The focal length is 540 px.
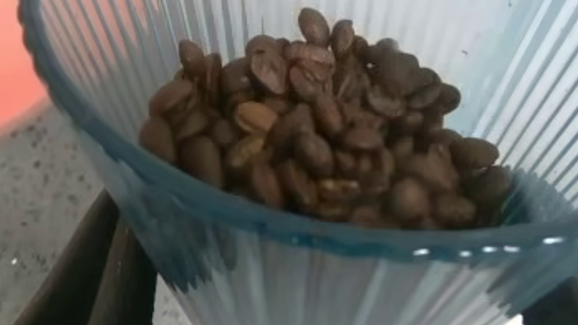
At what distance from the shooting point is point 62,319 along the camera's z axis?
0.270 ft

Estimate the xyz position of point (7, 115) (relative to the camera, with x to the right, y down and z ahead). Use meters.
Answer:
(-0.063, -0.010, 0.121)

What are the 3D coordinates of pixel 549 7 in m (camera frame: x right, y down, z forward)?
(0.054, -0.032, 0.113)

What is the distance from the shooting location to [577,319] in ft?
0.28

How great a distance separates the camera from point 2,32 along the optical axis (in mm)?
148

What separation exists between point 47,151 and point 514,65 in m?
0.16

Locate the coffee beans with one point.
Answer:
(325,128)

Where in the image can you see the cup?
[399,153]

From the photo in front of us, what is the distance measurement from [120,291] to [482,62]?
0.10 metres

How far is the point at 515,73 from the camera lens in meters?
0.12

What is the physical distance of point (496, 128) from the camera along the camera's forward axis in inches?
5.08

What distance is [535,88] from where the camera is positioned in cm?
11.8

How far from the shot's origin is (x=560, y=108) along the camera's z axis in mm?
111

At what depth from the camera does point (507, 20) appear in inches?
4.84
